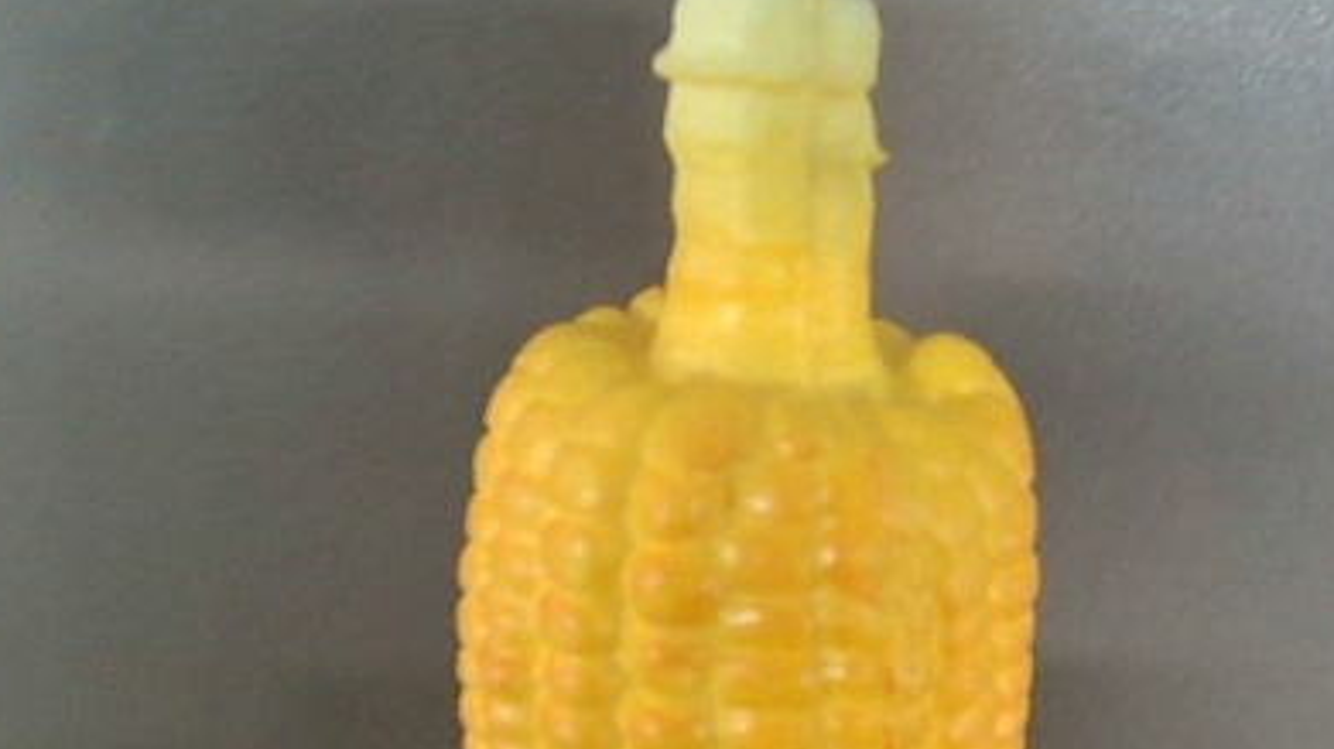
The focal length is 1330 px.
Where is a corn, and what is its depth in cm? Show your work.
Position in the image: (747, 610)
Edge pixels: (463, 600), (1031, 600)
Size in the image = 1031 − 463 = 568 px
Real size ≈ 5.1 cm
Distance = focal length × real size ÷ size in the image = 1330 × 5.1 ÷ 568 = 11.9 cm
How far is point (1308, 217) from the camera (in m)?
0.148
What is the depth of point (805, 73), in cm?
11.8
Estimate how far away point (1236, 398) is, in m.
0.155
